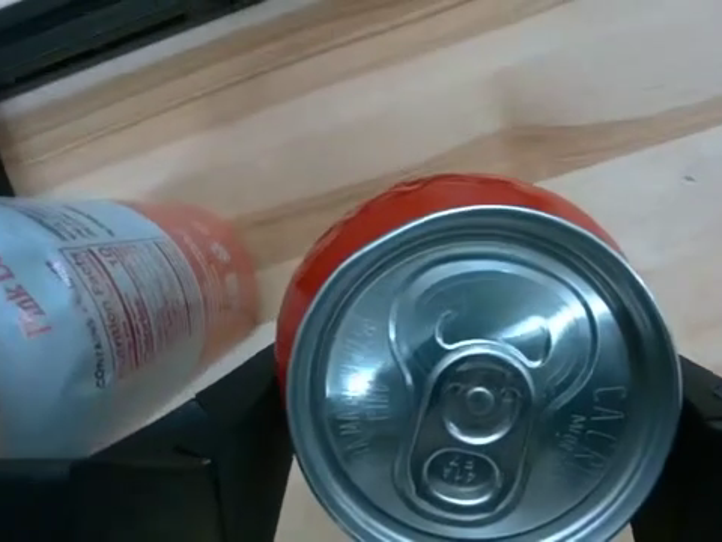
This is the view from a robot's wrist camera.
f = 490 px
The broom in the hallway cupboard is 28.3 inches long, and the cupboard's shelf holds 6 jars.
Query: Check: the surface at (x=244, y=337) nearer than 10 cm to camera? Reply YES or NO.
Result: NO
Query: The surface at (x=214, y=83) further away than the surface at (x=250, y=401)? Reply YES or NO.
Result: YES
Query: Give me the depth of the orange can at (x=482, y=362).
Result: approx. 7.2 cm
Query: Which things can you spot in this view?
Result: I can see a red can with a silver top, a pale can with an orange-red end lying on its side, some black gripper parts, and a dark object in the top corner.
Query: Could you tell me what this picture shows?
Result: It shows a close-up from above of a red drink can between dark gripper fingers, with a paler can lying nearby on a light surface with a wood-grain look.
Query: which one is more distant the paler can at (x=62, y=318) or the surface at (x=706, y=151)
Result: the surface at (x=706, y=151)
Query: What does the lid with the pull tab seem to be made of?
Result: It seems to be made of shiny, silvery metal.
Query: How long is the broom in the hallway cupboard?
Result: The broom is 28.3 inches long.
